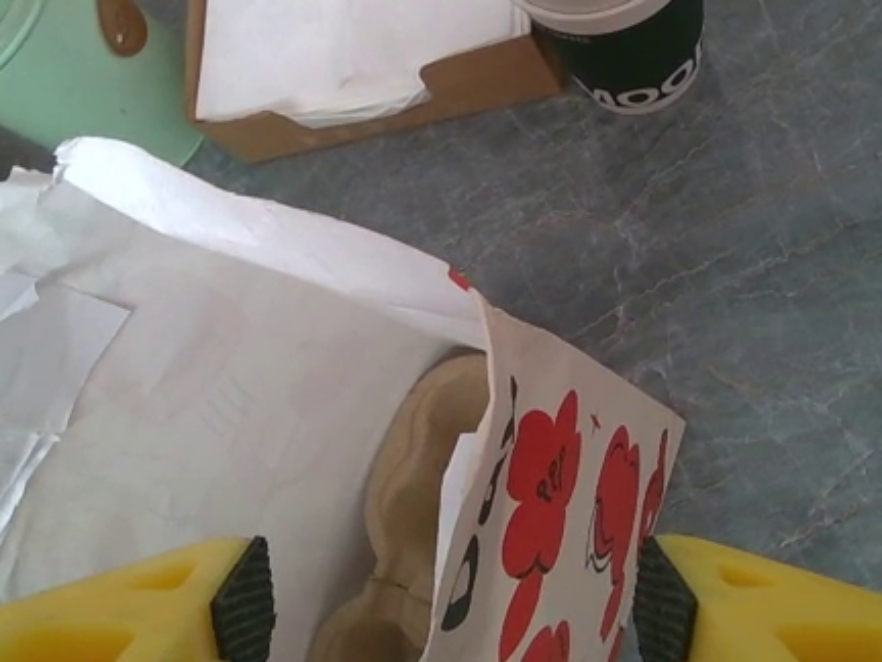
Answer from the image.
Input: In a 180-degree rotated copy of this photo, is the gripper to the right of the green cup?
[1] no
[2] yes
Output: 1
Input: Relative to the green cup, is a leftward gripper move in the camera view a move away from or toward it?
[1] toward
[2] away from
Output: 1
